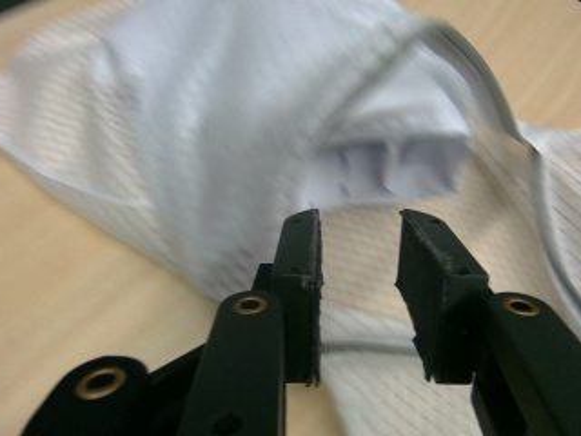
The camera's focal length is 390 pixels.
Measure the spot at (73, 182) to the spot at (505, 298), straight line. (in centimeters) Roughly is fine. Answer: 24
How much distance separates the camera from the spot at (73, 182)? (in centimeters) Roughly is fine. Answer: 24
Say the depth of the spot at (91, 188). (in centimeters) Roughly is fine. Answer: 24
